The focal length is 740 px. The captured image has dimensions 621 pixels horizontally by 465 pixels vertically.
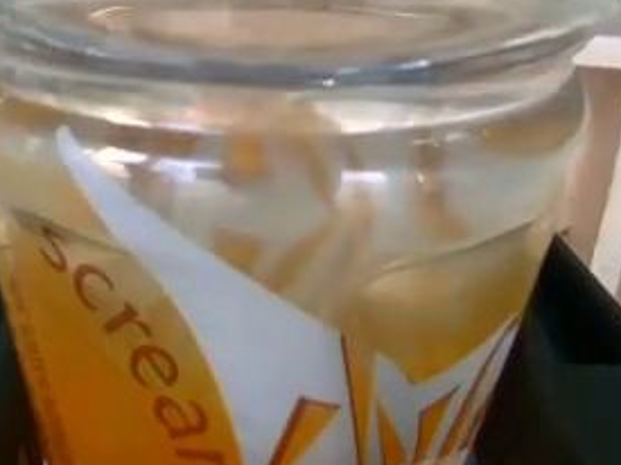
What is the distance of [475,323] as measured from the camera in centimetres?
7.9

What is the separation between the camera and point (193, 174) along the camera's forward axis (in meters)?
0.066

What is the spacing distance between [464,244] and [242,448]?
0.100 ft

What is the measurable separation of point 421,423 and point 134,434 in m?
0.030

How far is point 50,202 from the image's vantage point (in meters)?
0.068

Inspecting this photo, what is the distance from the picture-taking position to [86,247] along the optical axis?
0.225 ft

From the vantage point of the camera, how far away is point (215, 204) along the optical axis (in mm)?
66

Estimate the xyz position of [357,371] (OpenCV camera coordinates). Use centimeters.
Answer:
(0.4, 1.3, 7.5)

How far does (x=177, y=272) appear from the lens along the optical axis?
0.069 metres

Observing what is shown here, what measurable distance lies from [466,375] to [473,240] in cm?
1.5

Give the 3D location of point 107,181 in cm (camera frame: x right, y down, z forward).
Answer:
(-1.9, -0.5, 6.6)

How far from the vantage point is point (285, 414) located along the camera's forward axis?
0.249ft

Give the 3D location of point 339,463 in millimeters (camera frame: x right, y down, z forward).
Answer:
(3, 24, 81)

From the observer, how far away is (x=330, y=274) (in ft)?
0.231

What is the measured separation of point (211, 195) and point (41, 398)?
0.111 feet

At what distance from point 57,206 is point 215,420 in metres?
0.027

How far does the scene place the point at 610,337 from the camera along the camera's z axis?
0.090 metres
